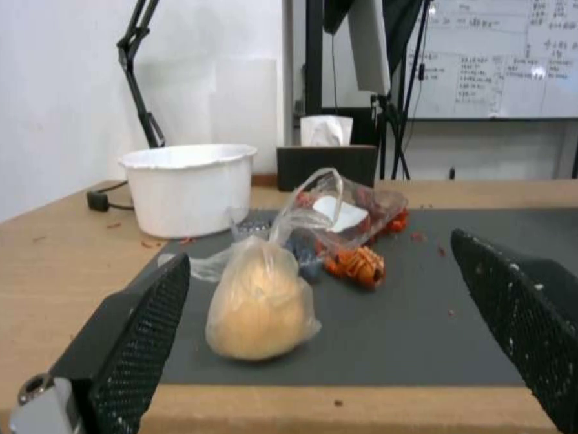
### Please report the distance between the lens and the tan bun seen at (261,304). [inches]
9.4 inches

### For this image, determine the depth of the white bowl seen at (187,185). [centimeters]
46.0 centimeters

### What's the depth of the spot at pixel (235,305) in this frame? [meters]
0.241 meters

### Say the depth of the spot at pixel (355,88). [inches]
100.9 inches

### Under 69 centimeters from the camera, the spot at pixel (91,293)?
Yes

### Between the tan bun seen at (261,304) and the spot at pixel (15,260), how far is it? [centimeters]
41.9 centimeters

